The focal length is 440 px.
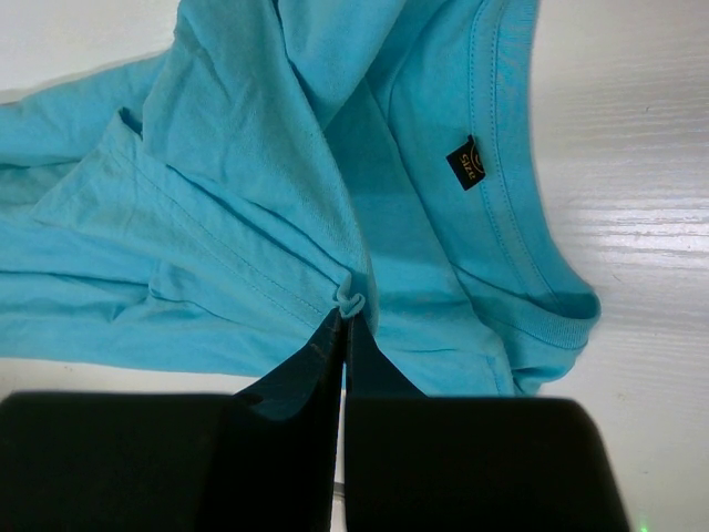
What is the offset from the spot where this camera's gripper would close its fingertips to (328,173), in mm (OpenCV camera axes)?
(-7, -52, 11)

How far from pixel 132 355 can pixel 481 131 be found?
0.862 ft

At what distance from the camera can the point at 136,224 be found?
0.212 m

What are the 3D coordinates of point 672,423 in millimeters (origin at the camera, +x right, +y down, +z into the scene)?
(158, 83, 220)

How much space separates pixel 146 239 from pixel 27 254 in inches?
4.68

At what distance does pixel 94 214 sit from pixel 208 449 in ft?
0.749

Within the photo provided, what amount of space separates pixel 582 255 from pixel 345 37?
0.134m

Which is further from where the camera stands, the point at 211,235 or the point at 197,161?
the point at 211,235

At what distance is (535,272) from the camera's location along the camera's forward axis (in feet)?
0.641

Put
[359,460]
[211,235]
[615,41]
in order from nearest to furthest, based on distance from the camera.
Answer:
[359,460], [615,41], [211,235]

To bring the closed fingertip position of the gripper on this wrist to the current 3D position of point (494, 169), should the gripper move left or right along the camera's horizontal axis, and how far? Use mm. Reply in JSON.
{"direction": "right", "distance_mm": 60}

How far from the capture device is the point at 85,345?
0.298 meters

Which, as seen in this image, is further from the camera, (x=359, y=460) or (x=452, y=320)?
(x=452, y=320)

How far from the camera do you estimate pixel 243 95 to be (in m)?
0.156

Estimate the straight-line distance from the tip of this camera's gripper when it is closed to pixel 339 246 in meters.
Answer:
0.028

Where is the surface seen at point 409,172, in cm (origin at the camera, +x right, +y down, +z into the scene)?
(1.9, -3.9, 18.9)

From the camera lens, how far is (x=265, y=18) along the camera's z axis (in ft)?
0.513

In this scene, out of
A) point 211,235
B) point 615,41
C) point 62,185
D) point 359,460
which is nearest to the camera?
point 359,460

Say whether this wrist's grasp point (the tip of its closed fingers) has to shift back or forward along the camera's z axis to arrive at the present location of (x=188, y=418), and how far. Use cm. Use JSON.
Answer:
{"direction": "back", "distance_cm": 11.6}

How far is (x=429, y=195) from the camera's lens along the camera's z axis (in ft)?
0.629

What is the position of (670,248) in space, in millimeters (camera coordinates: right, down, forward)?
(128, -6, 180)

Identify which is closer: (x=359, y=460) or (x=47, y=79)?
(x=359, y=460)

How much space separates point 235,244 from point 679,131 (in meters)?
0.183

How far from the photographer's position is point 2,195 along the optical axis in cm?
24.9

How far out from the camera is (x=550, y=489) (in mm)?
30

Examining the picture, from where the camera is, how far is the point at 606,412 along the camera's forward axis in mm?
229

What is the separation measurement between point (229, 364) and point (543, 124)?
22.1 centimetres
